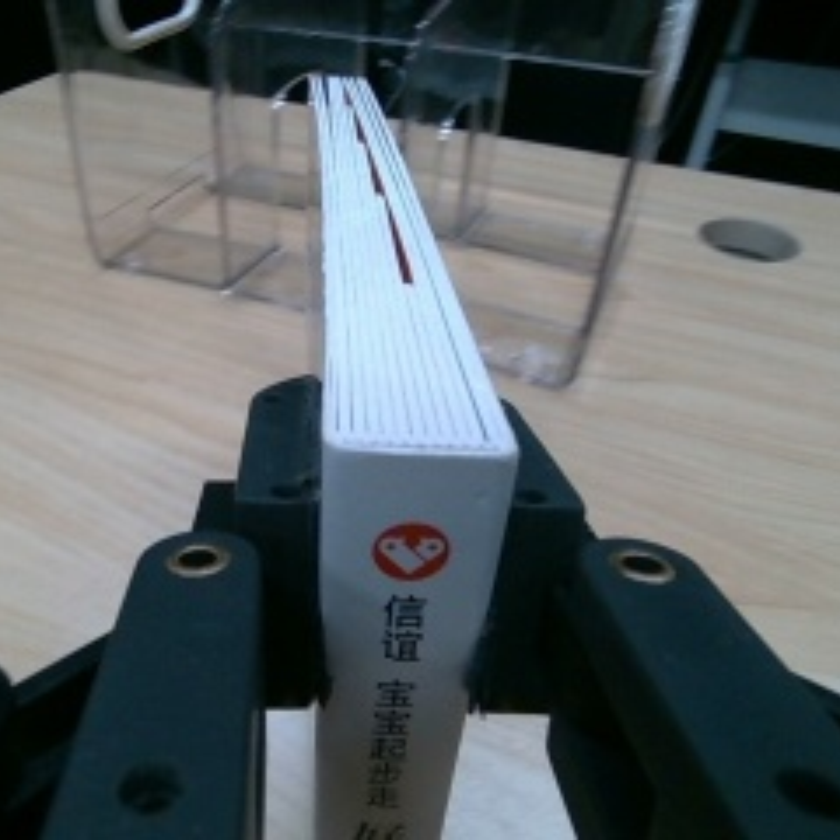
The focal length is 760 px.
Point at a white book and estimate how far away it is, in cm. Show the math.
Position in the image: (414, 428)
Edges: (325, 458), (517, 457)
Size in pixels = sqrt((517 - 325)^2 + (458 - 457)^2) = 192 px
Real size ≈ 1.7 cm
Distance = focal length * real size / size in pixels = 760 * 1.7 / 192 = 6.7 cm
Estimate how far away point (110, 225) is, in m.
0.381
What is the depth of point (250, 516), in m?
0.078
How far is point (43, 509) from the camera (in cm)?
25.9
